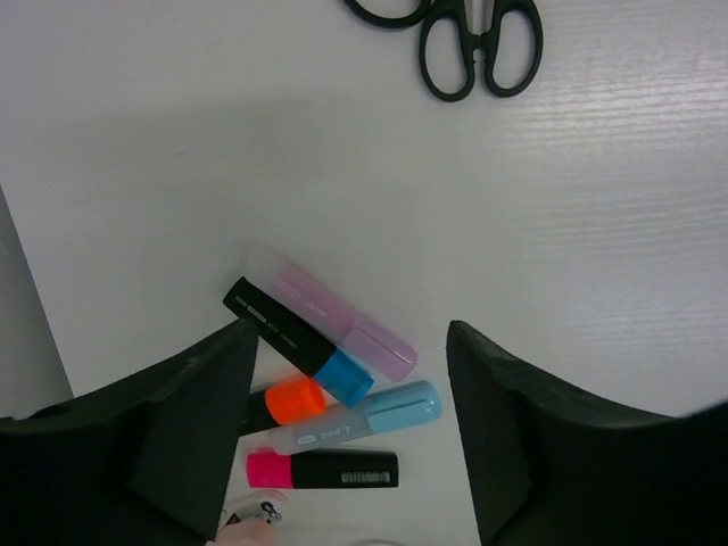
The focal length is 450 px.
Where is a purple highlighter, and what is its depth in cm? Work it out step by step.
Location: (367, 341)
Edge pixels: (248, 256), (409, 371)
Size in pixels = √((409 − 248)² + (371 − 256)²) = 198 px
Physical size ≈ 11.8 cm
Distance from the camera = focal length × physical size ÷ size in pixels = 450 × 11.8 ÷ 198 = 26.8 cm
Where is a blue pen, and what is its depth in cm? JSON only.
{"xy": [413, 404], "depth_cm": 27.2}
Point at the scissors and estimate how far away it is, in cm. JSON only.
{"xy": [466, 40], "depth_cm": 21.5}
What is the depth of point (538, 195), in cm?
23.7
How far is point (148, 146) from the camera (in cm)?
26.0
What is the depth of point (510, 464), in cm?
8.2
